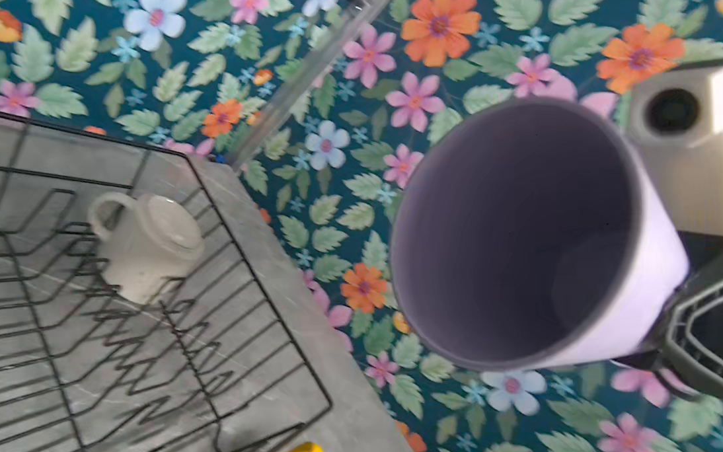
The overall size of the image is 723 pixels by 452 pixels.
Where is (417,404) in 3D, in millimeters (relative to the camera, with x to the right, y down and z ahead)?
(91, 304, 834)

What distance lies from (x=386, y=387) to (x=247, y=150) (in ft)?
1.72

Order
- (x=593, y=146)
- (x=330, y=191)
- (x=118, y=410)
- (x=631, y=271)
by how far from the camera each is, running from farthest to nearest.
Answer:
(x=330, y=191), (x=118, y=410), (x=593, y=146), (x=631, y=271)

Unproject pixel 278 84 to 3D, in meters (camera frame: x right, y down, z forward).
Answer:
(-0.169, -0.256, 0.863)

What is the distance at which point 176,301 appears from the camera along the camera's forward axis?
20.16 inches

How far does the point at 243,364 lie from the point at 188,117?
433 mm

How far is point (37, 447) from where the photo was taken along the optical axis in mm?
287

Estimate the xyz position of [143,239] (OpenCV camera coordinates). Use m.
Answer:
(-0.210, 0.012, 0.390)

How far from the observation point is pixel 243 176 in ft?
3.11

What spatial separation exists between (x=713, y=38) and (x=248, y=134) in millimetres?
707

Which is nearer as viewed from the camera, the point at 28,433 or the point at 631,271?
the point at 631,271

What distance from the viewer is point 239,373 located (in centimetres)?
53.0

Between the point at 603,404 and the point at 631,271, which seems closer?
the point at 631,271

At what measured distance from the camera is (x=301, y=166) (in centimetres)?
90.6

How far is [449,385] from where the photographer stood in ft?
2.67

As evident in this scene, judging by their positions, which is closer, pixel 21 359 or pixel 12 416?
pixel 12 416

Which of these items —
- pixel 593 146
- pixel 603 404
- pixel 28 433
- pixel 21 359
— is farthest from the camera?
pixel 603 404

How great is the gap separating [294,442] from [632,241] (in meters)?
0.51

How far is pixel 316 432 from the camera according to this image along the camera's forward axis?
0.58 m

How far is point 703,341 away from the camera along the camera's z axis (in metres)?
0.23

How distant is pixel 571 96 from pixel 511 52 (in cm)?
11.0

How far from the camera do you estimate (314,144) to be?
89.4 centimetres

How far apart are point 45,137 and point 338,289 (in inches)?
22.31
